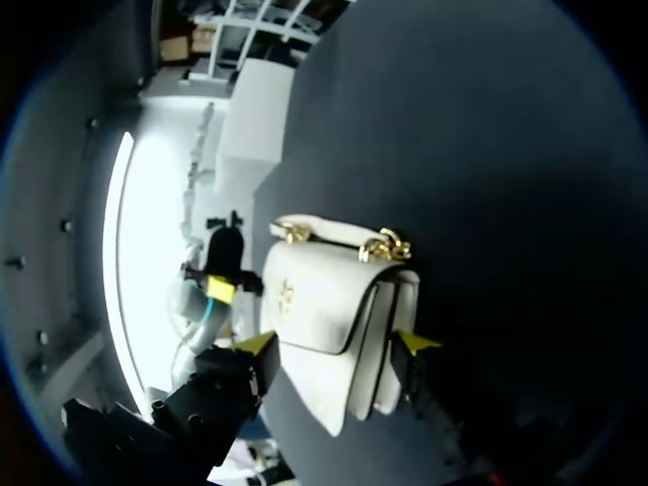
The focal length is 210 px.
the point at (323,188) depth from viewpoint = 10.2 in.
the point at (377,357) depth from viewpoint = 5.0 in.
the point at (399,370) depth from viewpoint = 3.7 in.
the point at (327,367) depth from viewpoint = 5.1 in.
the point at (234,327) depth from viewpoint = 92.1 in.
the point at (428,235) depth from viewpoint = 5.3 in.
